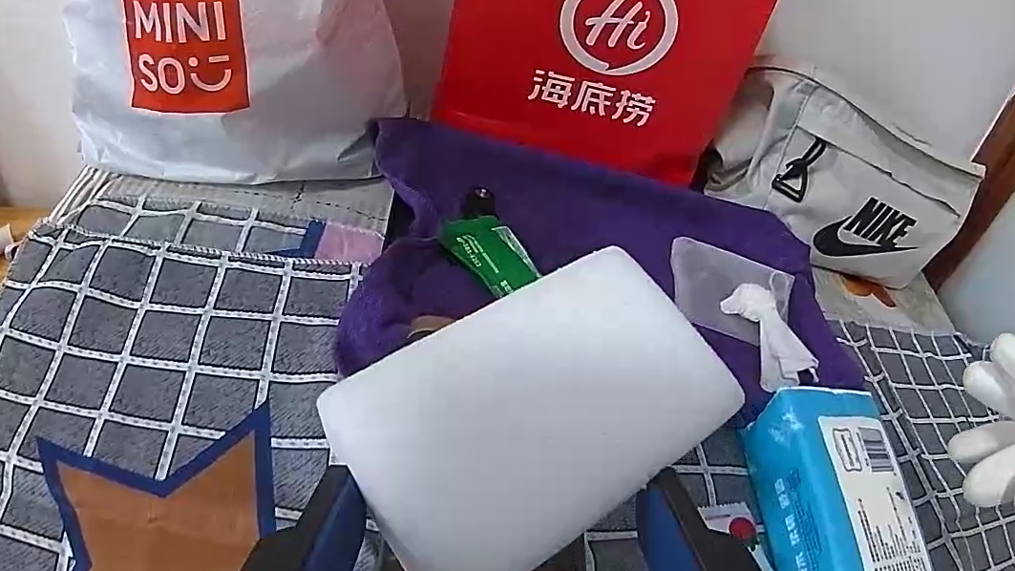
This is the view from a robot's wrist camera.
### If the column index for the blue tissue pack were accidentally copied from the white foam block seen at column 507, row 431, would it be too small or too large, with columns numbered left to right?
too small

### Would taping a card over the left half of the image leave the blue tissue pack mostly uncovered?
yes

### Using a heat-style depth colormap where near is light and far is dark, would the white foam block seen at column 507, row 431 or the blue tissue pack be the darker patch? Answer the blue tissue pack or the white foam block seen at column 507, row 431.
the blue tissue pack

